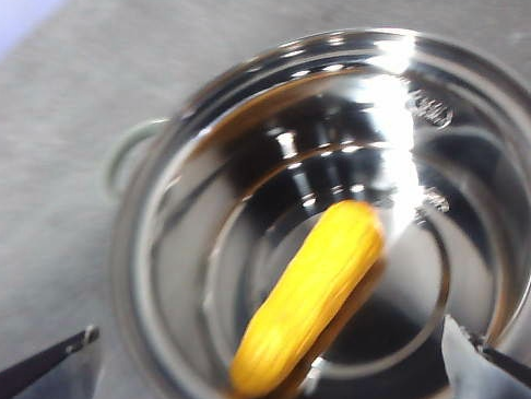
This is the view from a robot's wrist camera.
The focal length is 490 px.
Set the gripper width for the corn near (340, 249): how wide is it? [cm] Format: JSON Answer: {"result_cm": 3.7}
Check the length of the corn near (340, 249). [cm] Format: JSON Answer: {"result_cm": 13.3}
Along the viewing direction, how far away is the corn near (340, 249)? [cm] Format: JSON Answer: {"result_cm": 28.2}
